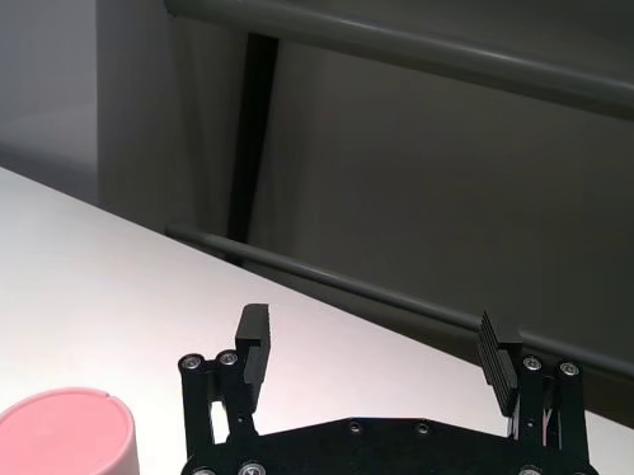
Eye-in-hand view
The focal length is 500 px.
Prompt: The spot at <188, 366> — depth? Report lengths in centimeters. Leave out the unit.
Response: 14.9

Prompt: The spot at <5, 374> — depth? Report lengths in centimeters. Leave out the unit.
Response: 32.2

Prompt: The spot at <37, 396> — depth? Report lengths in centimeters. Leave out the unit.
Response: 19.6

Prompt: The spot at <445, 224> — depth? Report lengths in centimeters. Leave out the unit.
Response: 87.1

